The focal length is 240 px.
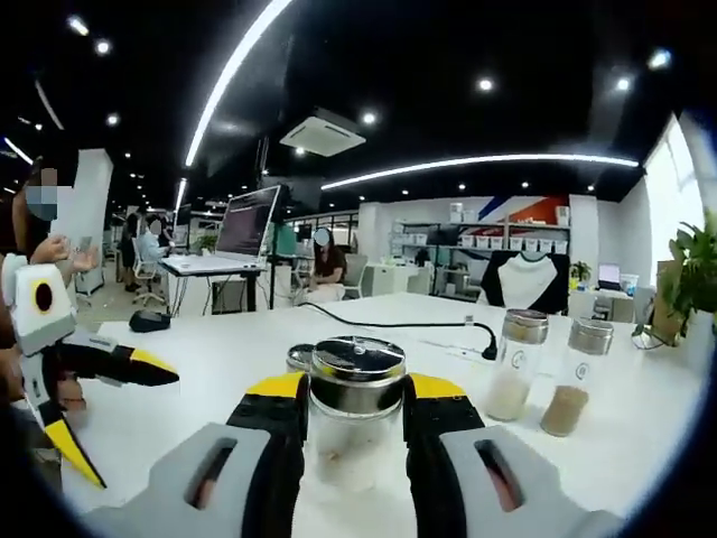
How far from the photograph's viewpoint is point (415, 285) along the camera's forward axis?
3.910 m

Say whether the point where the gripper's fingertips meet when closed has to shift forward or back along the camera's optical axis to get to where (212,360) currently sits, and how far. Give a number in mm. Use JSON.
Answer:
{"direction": "forward", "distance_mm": 160}

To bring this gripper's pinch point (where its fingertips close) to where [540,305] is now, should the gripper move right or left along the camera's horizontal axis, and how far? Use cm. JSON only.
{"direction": "right", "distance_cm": 75.4}

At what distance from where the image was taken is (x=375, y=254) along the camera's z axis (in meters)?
5.751

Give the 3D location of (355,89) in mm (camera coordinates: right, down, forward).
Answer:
(-8, -2186, 2272)

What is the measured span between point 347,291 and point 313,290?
0.417m

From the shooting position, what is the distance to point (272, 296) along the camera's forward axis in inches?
73.52

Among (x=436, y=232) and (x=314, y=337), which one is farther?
(x=436, y=232)

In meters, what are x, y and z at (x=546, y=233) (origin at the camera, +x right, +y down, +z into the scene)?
(3.755, -0.696, 3.534)

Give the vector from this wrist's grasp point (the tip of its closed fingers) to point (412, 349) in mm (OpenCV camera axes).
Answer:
(95, 96, 292)

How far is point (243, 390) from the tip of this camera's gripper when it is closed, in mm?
203

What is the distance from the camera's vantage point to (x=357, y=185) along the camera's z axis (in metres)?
5.445

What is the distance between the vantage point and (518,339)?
185 mm

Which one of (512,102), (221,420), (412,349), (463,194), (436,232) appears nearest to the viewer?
(221,420)

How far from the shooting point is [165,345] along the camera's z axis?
28.4cm

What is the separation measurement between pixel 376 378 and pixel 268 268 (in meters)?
2.077

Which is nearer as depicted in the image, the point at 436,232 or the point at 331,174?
the point at 436,232

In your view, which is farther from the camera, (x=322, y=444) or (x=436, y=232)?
(x=436, y=232)

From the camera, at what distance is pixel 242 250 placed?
0.679 m

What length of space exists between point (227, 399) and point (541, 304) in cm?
106.6

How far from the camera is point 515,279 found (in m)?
0.910

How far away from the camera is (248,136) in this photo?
589 millimetres

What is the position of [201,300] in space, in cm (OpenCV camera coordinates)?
(-131.4, 27.2, 168.2)

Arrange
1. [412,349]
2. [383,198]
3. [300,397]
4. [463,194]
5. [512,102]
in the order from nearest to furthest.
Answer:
[300,397] → [412,349] → [512,102] → [463,194] → [383,198]

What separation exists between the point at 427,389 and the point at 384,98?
127.86 inches

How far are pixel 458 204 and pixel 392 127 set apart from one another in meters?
2.555

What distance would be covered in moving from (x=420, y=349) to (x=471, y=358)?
99 mm
